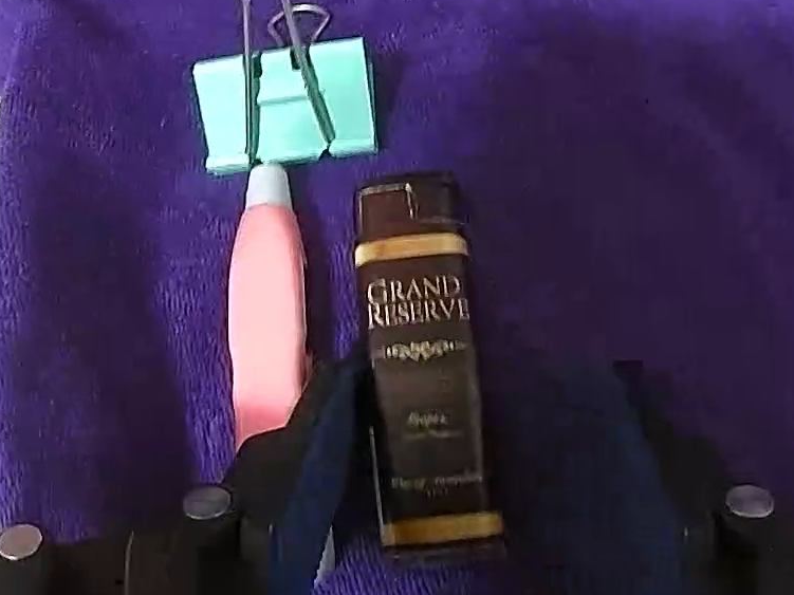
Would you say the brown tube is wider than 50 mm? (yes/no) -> No.
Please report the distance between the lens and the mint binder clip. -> 142 mm from the camera.
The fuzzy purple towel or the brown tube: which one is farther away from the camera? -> The fuzzy purple towel.
